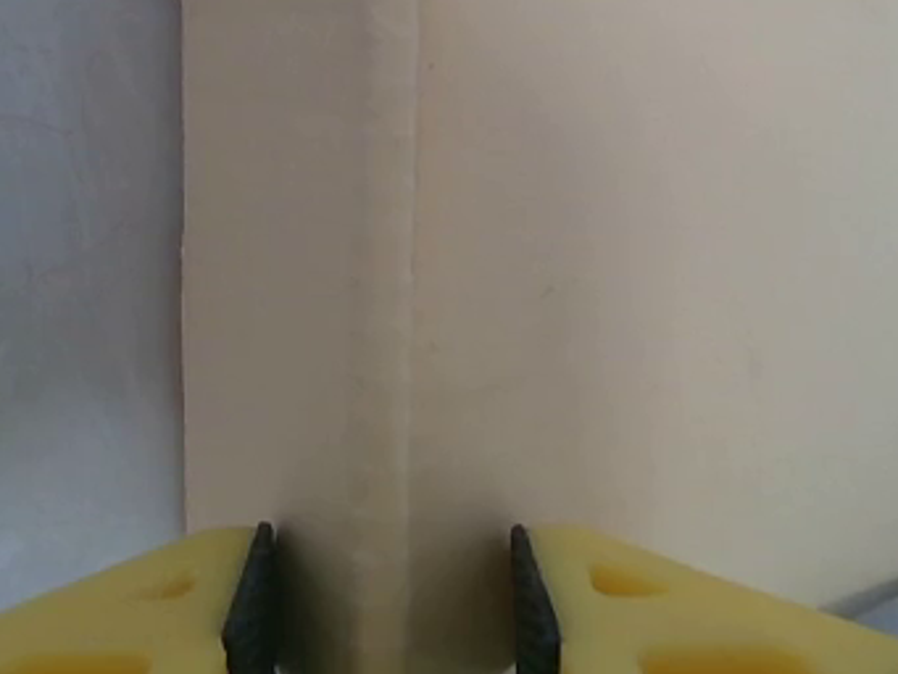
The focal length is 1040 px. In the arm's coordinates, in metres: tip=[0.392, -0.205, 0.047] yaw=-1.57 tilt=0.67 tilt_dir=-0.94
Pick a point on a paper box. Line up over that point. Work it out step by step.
Paper box: at (817, 88)
Where the gripper would land: (388, 586)
Error right in the image: about 0.044 m
Error up in the image: about 0.045 m
Image right, in the arm's axes = (cos(yaw), sin(yaw)) = (cos(-1.57), sin(-1.57)) = (0.001, -1.000)
Image up, in the arm's axes = (-sin(yaw), cos(yaw)) = (1.000, 0.001)
Move = error right * image right + error up * image up = 0.044 * (0.001, -1.000) + 0.045 * (1.000, 0.001) = (0.045, -0.044) m
New position = tip + move = (0.392, -0.205) + (0.045, -0.044) = (0.437, -0.249) m
Distance to move = sqrt(0.045^2 + (-0.044)^2) = 0.063 m
Lined up already (within 0.02 m)? 0.063 >= 0.02, so no
